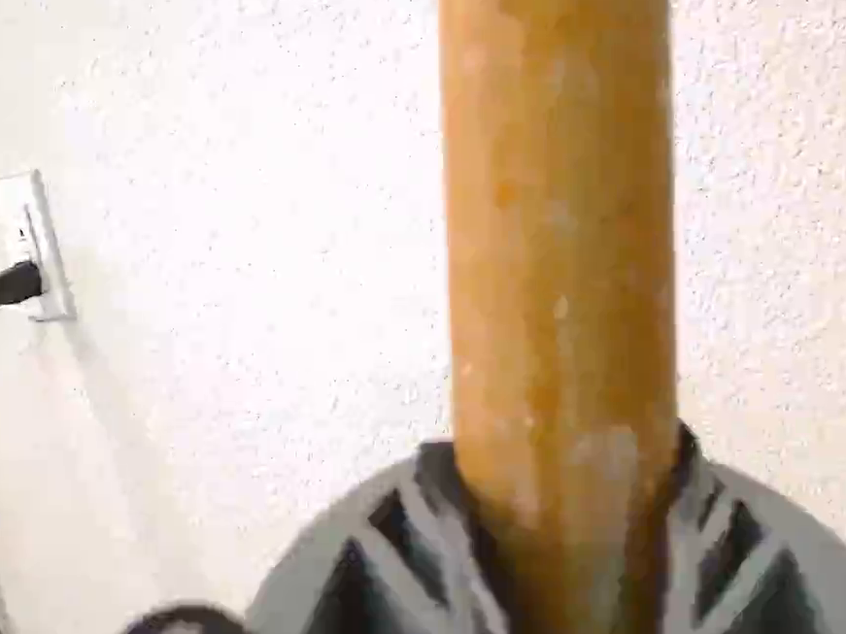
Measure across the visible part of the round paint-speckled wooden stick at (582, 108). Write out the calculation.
True size ≈ 2.3 cm
Opposite edges: (440, 113), (671, 106)
Size in the image = sqrt((671 - 440)^2 + (113 - 106)^2) = 231 px
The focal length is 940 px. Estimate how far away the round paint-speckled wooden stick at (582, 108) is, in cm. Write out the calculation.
Depth = focal length * true size / size in the image = 940 * 2.3 / 231 = 9.4 cm
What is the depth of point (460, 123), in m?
0.09
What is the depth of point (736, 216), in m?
0.40
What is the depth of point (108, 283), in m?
0.66
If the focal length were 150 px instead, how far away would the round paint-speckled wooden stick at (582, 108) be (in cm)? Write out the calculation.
Depth = focal length * true size / size in the image = 150 * 2.3 / 231 = 1.5 cm
